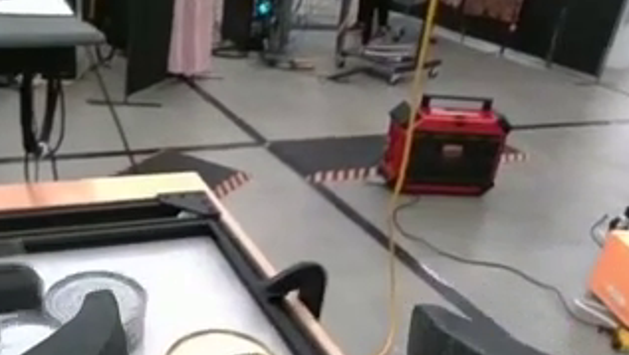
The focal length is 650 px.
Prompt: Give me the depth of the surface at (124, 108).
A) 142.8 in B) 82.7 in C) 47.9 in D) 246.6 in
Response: A)

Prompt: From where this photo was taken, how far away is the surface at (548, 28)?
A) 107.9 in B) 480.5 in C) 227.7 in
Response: C)

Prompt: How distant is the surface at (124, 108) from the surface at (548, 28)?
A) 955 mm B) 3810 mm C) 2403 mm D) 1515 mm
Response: B)

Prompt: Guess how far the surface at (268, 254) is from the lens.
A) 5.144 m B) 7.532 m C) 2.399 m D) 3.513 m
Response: C)

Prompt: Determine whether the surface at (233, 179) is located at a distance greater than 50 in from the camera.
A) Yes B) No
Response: A)

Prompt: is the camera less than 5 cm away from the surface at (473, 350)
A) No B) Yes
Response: A)

